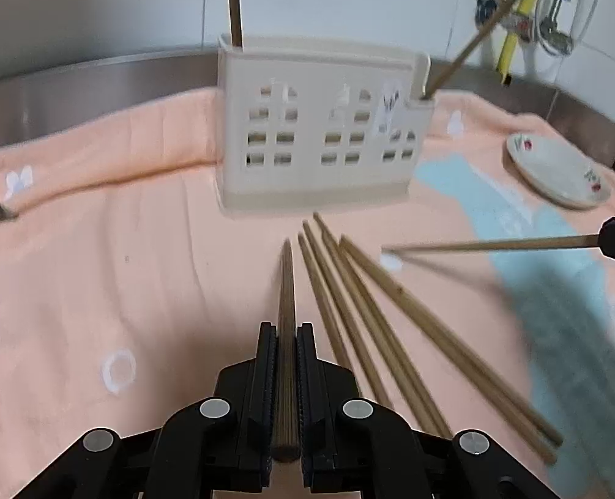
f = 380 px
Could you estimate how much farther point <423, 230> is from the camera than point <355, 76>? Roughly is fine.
3 in
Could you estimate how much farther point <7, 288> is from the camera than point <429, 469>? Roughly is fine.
6 in
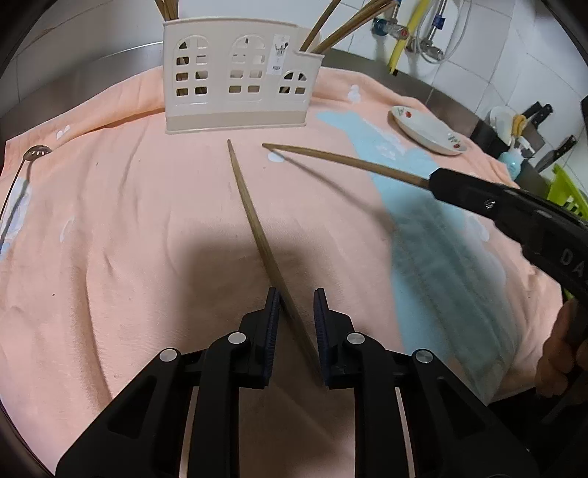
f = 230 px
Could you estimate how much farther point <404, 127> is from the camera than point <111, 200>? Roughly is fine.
8 in
